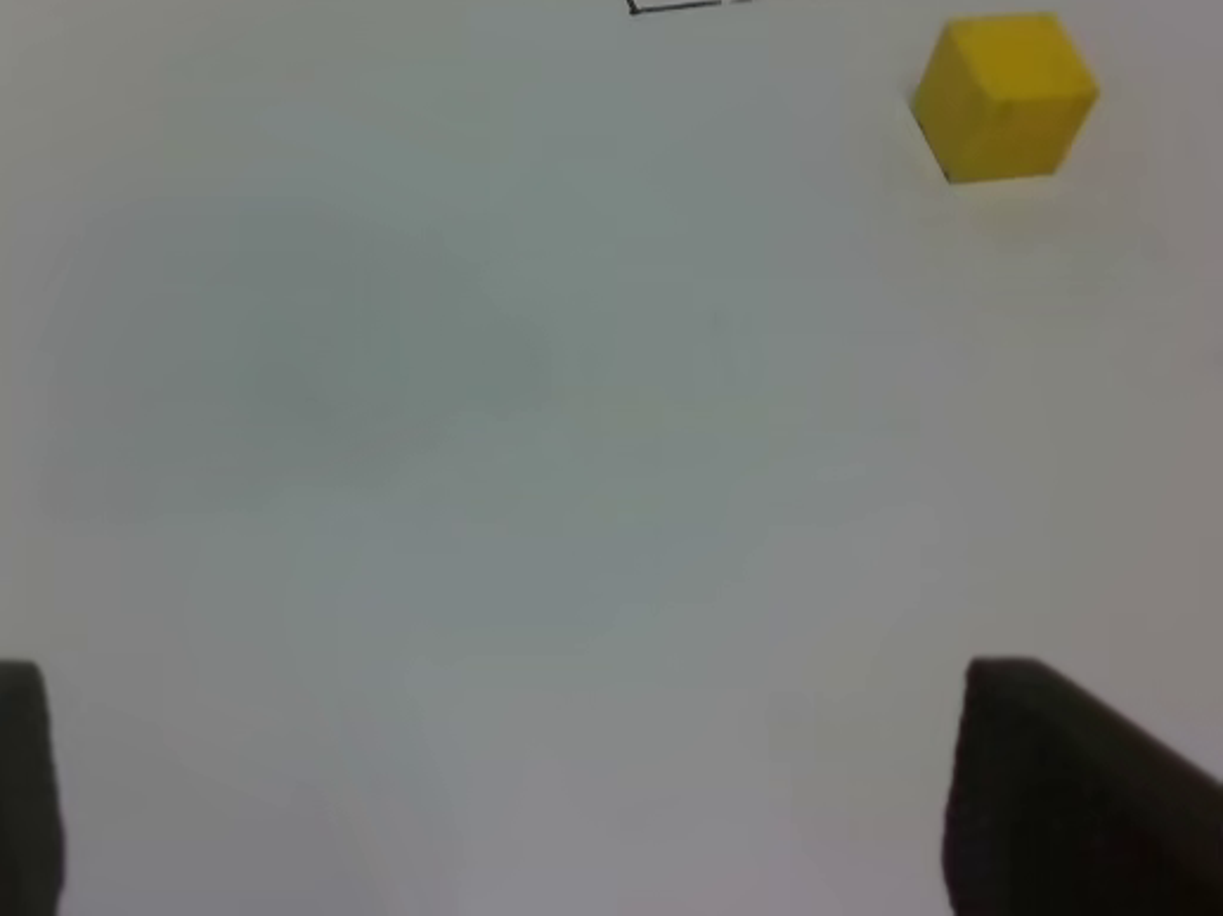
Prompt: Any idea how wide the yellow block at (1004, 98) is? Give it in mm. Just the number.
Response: 60

